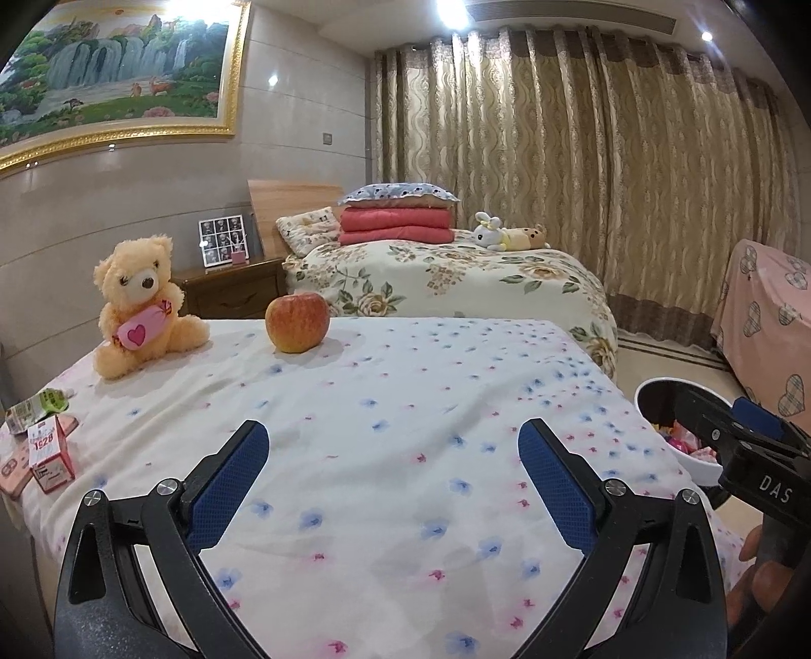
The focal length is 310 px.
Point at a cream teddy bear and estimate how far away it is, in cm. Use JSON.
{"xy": [139, 323], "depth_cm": 33.7}
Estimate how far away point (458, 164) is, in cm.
196.0
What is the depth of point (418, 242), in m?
1.432
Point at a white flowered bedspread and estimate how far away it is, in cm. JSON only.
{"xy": [381, 278], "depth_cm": 122.4}
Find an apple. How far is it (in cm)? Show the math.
Pixel: (297, 321)
Opposite edges: (266, 327), (329, 319)
Size in pixels = sqrt((329 - 266)^2 + (327 - 319)^2) = 64 px
Actual size: about 8.7 cm
Distance = focal length * actual size / size in pixels = 310 * 8.7 / 64 = 42.1 cm
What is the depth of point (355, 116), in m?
2.094
